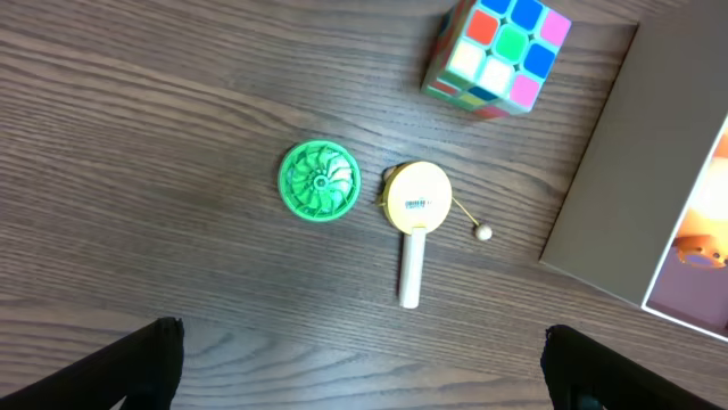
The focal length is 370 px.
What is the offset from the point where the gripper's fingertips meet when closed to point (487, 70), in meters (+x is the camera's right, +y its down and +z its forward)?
(0.068, -0.109, 0.108)

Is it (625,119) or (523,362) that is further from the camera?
(523,362)

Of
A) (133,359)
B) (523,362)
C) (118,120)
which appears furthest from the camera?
(523,362)

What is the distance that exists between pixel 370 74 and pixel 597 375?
0.720ft

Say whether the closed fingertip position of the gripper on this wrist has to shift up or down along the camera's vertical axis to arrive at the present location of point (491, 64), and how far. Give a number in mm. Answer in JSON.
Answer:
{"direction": "up", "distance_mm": 112}

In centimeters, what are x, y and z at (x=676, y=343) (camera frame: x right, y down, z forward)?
(26.5, 11.7, 31.2)

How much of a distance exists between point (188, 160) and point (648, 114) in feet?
0.991

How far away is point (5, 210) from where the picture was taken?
23.0 centimetres

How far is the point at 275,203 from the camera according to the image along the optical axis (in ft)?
0.828

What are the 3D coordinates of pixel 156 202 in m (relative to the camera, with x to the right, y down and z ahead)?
(-0.138, -0.003, 0.242)

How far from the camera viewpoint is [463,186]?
0.882 ft

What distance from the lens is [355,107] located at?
0.251m

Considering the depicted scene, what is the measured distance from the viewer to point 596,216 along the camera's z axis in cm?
25.0

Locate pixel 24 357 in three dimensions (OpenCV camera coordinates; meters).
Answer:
(-0.227, 0.100, 0.243)

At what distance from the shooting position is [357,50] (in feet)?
0.810

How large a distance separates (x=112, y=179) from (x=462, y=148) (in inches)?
9.30

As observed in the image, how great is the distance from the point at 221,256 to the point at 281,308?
0.181 feet

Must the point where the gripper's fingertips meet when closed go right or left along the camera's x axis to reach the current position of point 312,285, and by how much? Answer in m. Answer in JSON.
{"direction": "left", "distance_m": 0.037}

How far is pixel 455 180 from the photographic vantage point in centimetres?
26.8

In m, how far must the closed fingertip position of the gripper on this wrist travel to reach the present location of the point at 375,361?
0.200

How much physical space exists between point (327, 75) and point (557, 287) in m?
0.237

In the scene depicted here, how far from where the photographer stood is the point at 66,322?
0.800 feet

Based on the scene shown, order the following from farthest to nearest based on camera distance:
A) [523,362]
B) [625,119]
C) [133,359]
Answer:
[523,362]
[625,119]
[133,359]

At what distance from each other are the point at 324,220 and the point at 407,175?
62mm

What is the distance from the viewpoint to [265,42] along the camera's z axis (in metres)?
0.238

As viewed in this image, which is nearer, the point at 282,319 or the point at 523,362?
the point at 282,319

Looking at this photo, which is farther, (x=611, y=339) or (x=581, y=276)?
(x=611, y=339)
